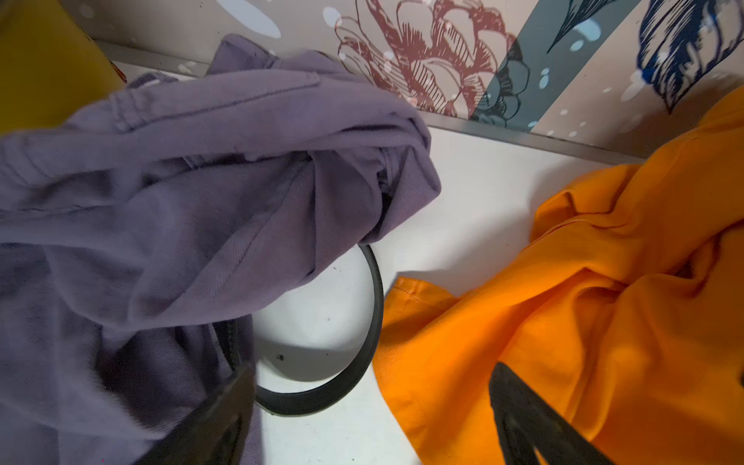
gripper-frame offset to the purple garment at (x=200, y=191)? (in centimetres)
That's 10.1 centimetres to the left, 3.6 centimetres up and 8.6 centimetres forward.
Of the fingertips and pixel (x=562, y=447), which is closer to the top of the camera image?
The fingertips are nearer the top of the camera image than pixel (x=562, y=447).
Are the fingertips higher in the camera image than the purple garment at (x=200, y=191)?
No.
